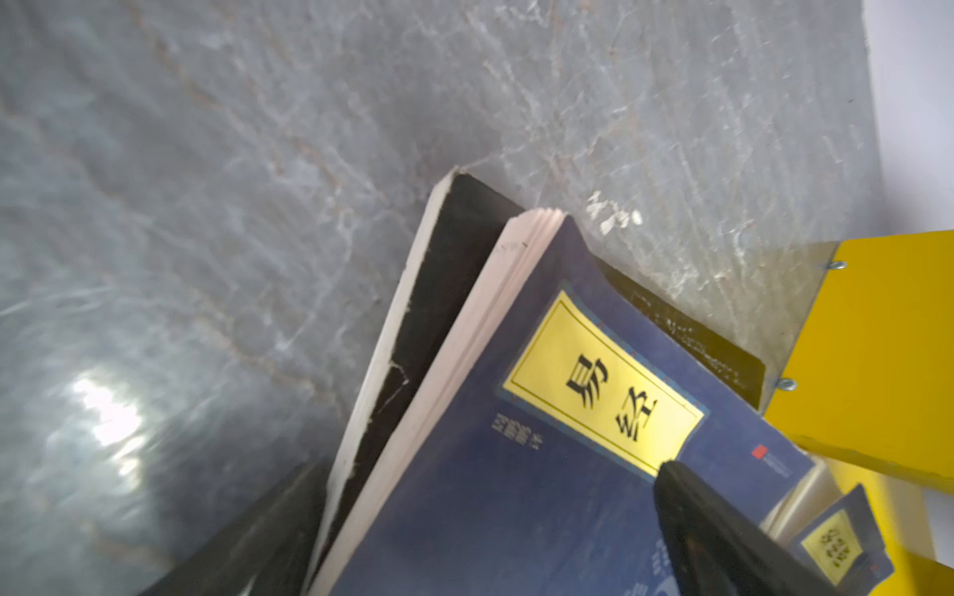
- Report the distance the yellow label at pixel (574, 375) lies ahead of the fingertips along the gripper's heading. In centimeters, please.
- 1.6 cm
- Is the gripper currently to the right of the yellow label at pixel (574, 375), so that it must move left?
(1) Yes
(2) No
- (2)
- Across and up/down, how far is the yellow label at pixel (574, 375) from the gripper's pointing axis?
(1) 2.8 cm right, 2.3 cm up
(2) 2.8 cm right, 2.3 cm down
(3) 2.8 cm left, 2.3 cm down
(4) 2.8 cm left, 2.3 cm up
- (1)
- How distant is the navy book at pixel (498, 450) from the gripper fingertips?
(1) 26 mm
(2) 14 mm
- (2)
